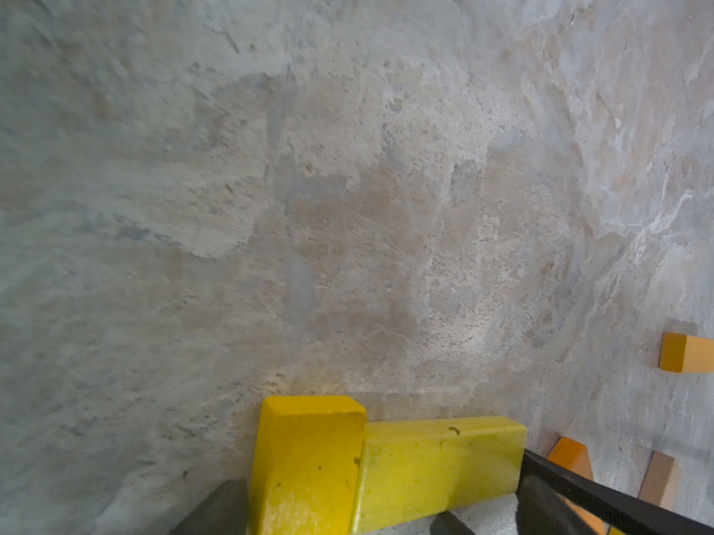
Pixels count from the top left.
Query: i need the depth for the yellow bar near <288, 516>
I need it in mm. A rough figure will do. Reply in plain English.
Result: I'd estimate 86 millimeters.
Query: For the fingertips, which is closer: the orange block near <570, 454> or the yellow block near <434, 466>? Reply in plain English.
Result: Go with the yellow block.
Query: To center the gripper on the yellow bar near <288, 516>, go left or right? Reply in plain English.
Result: I'd say left.
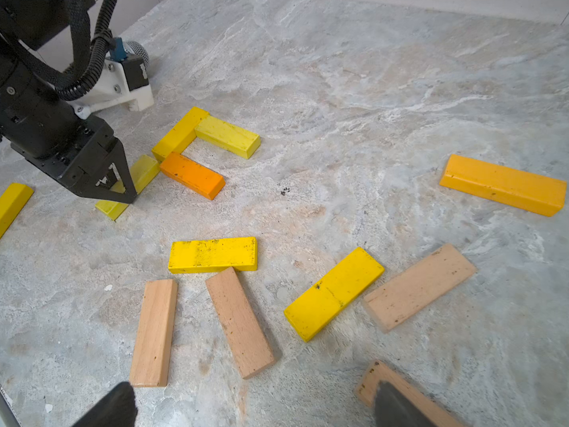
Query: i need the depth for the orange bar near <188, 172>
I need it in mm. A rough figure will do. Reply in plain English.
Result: I'd estimate 332 millimeters.
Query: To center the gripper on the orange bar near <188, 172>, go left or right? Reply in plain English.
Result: I'd say left.
